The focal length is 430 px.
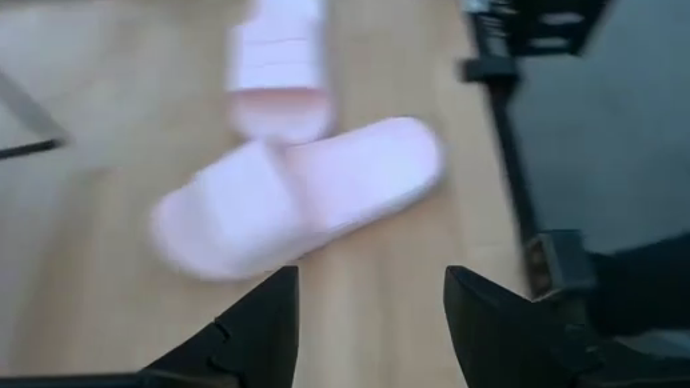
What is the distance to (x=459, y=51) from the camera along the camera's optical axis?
19.65 inches

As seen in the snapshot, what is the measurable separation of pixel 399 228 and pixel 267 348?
0.323 metres

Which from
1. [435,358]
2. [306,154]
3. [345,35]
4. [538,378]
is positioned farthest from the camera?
[345,35]

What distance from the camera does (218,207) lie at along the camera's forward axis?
333mm

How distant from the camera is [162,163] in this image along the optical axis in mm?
433

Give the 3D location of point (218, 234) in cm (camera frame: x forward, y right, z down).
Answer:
(32.8, -9.8, 3.1)

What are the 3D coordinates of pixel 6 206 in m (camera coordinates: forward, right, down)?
(0.410, -0.334, 0.012)

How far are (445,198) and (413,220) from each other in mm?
40

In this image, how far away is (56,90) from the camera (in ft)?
1.589

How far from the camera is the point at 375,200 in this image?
14.18 inches

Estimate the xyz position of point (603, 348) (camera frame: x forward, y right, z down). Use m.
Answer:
(0.064, 0.039, 0.023)

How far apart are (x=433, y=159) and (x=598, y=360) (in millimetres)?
324

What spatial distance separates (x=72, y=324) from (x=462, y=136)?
0.397m

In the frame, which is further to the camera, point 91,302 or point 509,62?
point 509,62

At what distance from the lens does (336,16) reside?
0.533 metres

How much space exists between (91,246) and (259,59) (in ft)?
0.783

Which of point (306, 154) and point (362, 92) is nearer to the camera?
point (306, 154)

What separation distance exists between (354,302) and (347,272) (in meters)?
0.026

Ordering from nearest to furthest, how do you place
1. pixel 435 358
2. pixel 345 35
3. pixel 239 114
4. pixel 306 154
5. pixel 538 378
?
pixel 538 378 → pixel 435 358 → pixel 306 154 → pixel 239 114 → pixel 345 35

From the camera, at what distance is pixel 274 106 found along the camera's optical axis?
432 millimetres

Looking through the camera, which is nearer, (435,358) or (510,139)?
(435,358)

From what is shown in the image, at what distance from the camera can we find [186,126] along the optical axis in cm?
45.6

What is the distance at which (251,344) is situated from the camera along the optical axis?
0.064m
